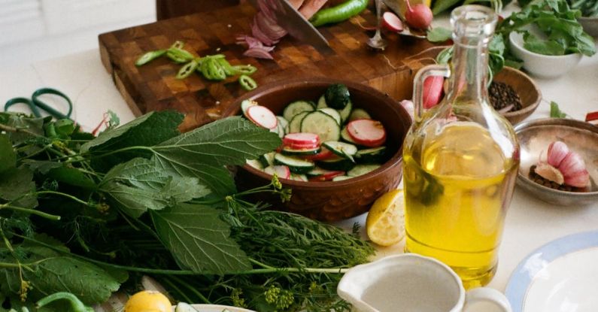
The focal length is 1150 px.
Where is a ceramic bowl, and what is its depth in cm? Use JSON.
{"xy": [332, 191], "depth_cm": 136.2}
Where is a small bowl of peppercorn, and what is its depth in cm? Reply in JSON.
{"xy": [514, 95], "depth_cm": 163.3}
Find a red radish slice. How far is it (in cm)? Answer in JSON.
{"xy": [367, 132], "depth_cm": 148.2}
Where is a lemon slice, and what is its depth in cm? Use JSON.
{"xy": [387, 219], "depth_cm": 138.3}
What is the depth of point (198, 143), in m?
1.323
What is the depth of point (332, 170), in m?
1.460
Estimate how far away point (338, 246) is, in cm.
133.2
